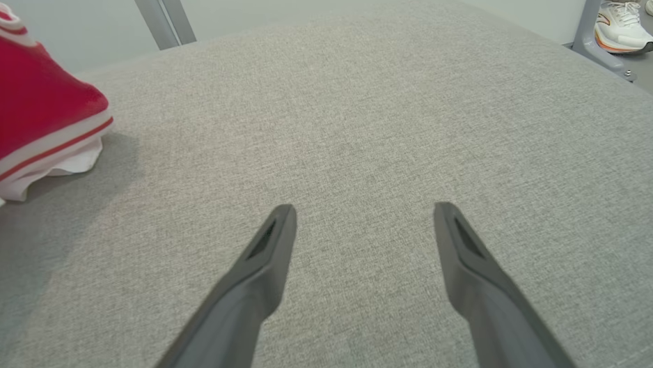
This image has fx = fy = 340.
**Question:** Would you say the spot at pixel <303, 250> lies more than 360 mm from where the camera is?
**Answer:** No.

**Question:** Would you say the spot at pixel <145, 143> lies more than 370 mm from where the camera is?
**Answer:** No.

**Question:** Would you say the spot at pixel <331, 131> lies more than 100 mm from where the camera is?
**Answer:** Yes.

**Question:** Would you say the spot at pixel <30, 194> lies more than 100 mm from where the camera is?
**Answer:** Yes.

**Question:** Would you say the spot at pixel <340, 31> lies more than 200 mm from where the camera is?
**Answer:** Yes.

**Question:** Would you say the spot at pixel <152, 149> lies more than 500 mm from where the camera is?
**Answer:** No.

